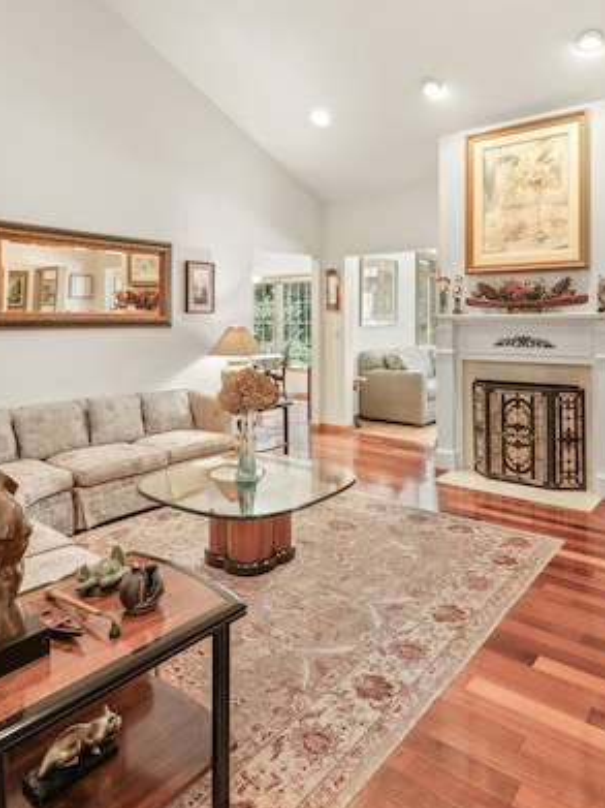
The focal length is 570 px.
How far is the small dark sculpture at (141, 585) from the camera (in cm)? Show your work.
Opposite edges: (139, 564), (139, 615)
Actual span ~ 14.1 cm
Apparent span = 615 - 564 = 51 px
Depth = focal length * actual span / apparent span = 570 * 14.1 / 51 = 157.6 cm
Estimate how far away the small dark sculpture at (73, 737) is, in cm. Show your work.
Opposite edges: (36, 769), (122, 720)
Actual span ~ 25.2 cm
Apparent span = sqrt((122 - 36)**2 + (769 - 720)**2) = 99 px
Depth = focal length * actual span / apparent span = 570 * 25.2 / 99 = 145.1 cm
